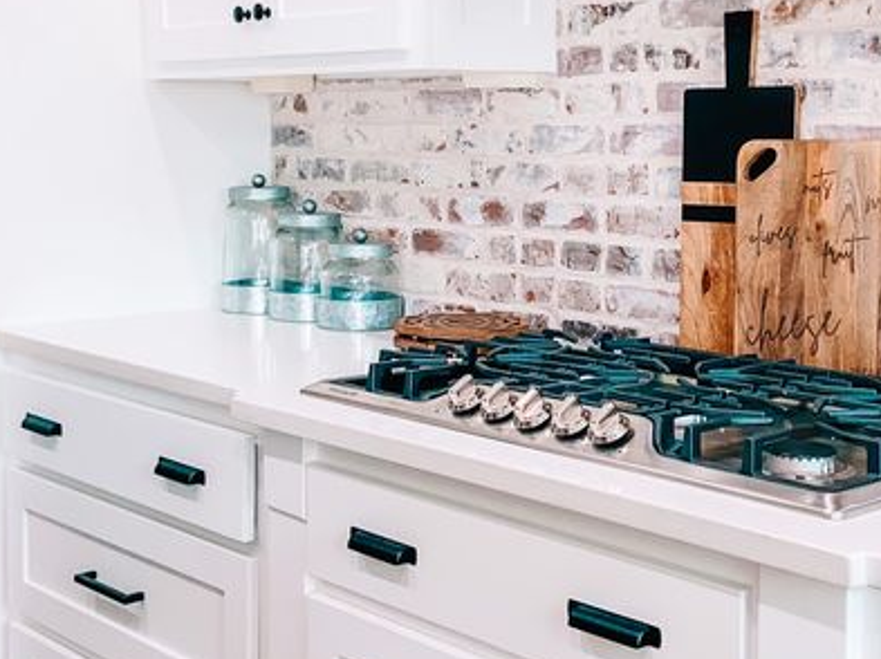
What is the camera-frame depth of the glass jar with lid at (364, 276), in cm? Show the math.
Edges: (359, 231), (359, 333)
Actual span parallel to the image plane ≈ 18.7 cm
Apparent span = 333 - 231 = 102 px
Focal length ≈ 1530 px
Depth = focal length * actual span / apparent span = 1530 * 18.7 / 102 = 280.5 cm
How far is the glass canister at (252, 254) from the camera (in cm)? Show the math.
Edges: (264, 175), (231, 312)
Actual span parallel to the image plane ≈ 28.7 cm
Apparent span = sqrt((264 - 231)^2 + (312 - 175)^2) = 141 px
Depth = focal length * actual span / apparent span = 1530 * 28.7 / 141 = 311.4 cm
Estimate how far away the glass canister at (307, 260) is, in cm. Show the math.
Edges: (313, 202), (275, 320)
Actual span parallel to the image plane ≈ 24.0 cm
Apparent span = sqrt((313 - 275)^2 + (320 - 202)^2) = 124 px
Depth = focal length * actual span / apparent span = 1530 * 24.0 / 124 = 296.1 cm
